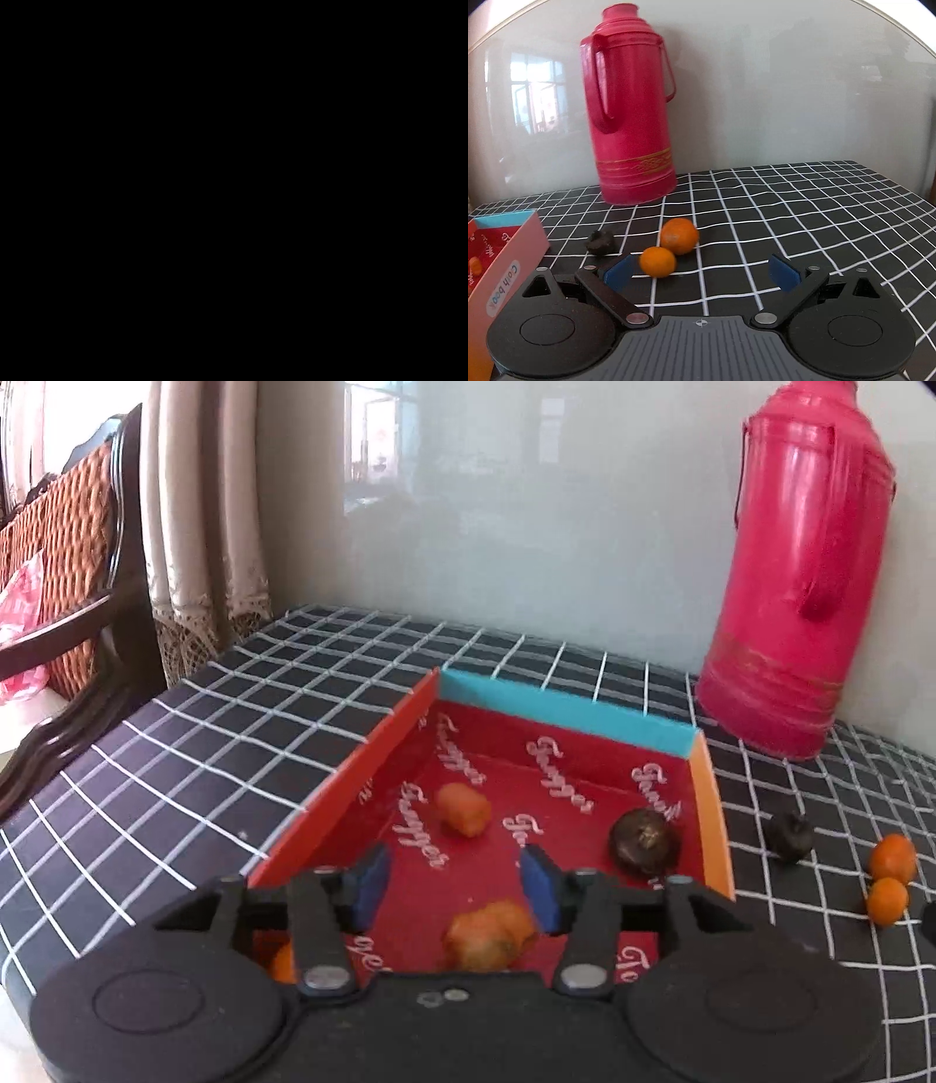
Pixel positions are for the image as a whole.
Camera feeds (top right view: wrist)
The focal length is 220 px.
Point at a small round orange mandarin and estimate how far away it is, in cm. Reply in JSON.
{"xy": [658, 261], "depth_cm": 18.9}
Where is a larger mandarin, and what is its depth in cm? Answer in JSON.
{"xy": [678, 235], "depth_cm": 21.7}
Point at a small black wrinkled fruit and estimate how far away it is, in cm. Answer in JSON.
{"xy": [601, 242], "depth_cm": 22.9}
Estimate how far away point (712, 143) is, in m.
0.466
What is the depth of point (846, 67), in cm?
40.4
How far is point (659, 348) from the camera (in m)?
0.045
